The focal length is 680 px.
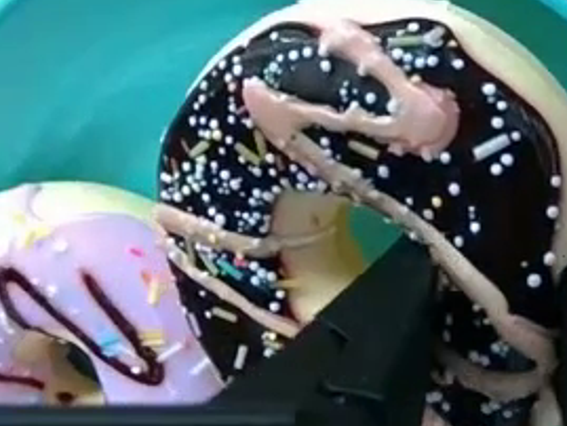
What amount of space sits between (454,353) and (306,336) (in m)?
0.031

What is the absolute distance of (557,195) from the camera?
0.085 m

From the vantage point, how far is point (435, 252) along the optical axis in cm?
9.1

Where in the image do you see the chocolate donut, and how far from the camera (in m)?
(386, 190), 0.093 m

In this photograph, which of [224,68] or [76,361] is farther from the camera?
[76,361]

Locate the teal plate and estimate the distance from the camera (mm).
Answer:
[7,85], 162 mm

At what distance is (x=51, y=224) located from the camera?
0.144m

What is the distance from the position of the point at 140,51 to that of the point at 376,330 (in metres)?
0.106

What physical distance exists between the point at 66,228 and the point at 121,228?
11 mm

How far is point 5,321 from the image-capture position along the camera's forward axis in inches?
5.86

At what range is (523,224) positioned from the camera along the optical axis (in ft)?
0.281

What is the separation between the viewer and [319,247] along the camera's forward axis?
0.115 m

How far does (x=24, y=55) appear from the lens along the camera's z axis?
0.517 ft

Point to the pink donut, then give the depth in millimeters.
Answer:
[32, 294], 144 millimeters

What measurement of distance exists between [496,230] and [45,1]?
0.352ft

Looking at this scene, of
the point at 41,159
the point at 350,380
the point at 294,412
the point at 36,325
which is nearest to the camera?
the point at 294,412

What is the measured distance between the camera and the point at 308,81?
0.311ft

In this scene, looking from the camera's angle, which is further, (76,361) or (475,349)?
(76,361)

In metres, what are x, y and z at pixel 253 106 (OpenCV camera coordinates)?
(-0.004, -0.015, 0.100)

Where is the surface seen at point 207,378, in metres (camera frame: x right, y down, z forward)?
(-0.013, 0.031, 0.137)
